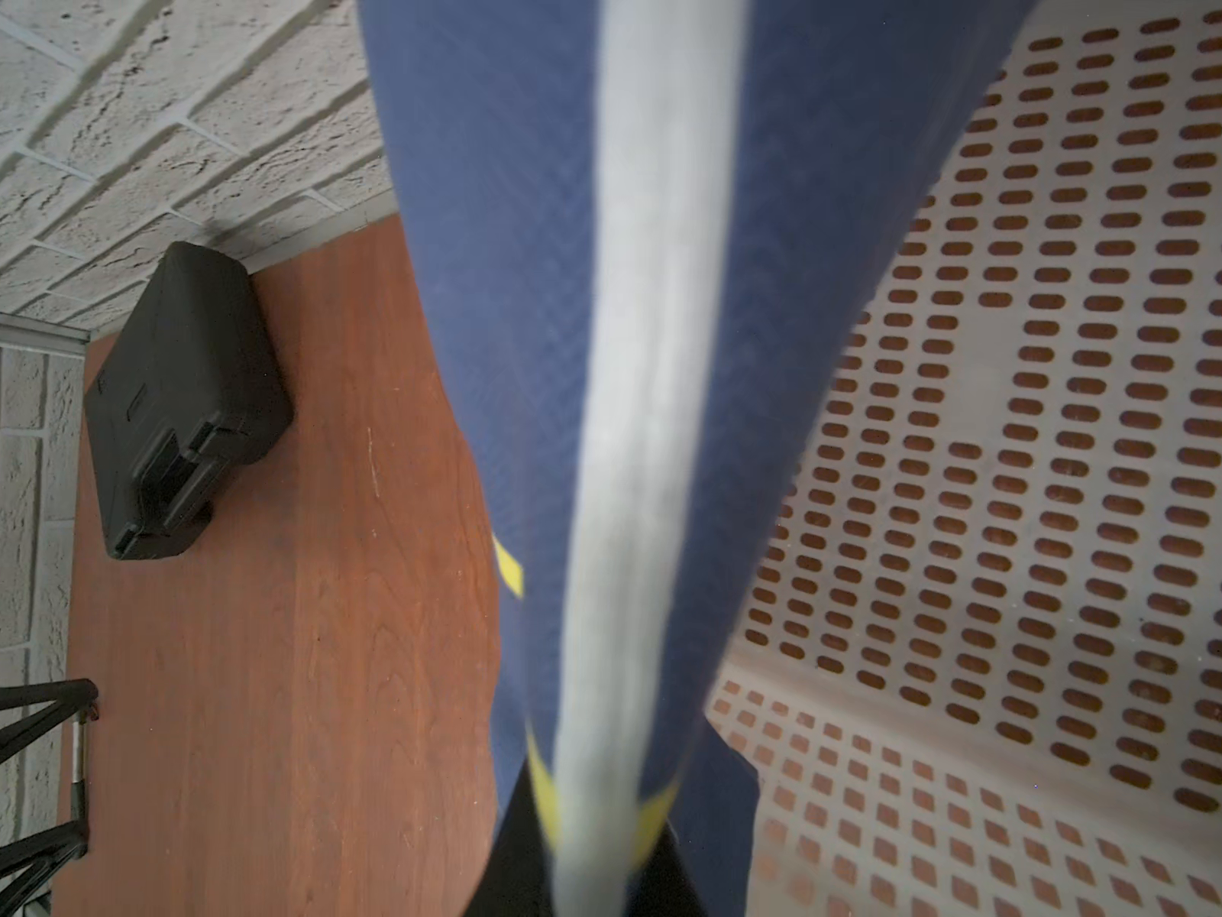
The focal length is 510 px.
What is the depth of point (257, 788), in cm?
46.1
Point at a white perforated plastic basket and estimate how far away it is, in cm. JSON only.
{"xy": [1030, 695], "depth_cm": 19.6}
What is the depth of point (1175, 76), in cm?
18.6
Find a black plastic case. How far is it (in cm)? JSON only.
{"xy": [190, 412], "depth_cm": 41.7}
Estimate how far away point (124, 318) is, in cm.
69.3
